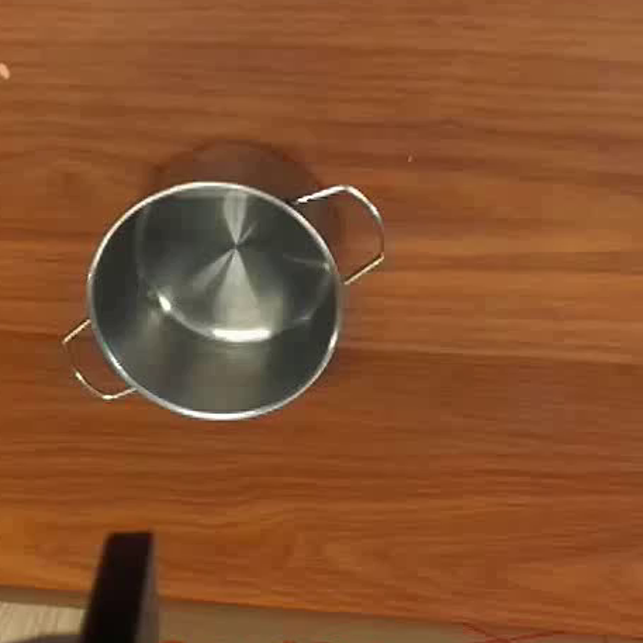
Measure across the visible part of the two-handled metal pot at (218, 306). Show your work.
Actual span ≈ 9.5 cm
Edges: (220, 420), (227, 183)
Span in pixels = √((227 − 220)² + (420 − 183)²) = 237 px
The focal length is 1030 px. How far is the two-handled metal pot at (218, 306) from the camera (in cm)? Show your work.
Depth = focal length × actual span / span in pixels = 1030 × 9.5 / 237 = 41.3 cm
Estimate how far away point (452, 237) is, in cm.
42.5
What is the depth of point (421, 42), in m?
0.390
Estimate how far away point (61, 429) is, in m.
0.498
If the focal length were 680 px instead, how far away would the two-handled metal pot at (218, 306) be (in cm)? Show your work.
Depth = focal length × actual span / span in pixels = 680 × 9.5 / 237 = 27.3 cm
